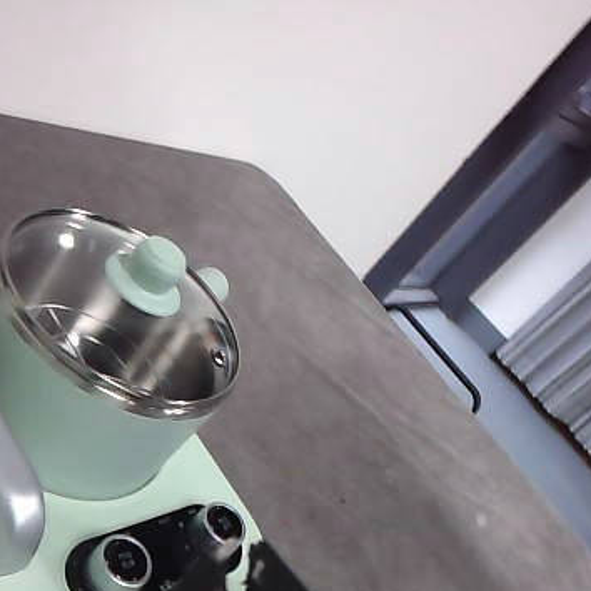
Question: Does the lid show up to the right of the hand in the frame?
Answer: no

Question: Hey, is the knob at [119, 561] more than 51 centimeters away from the gripper's fingertips if you measure in a straight line?
Answer: no

Question: Relative to the knob, is the lid up or down in the image?
Answer: up

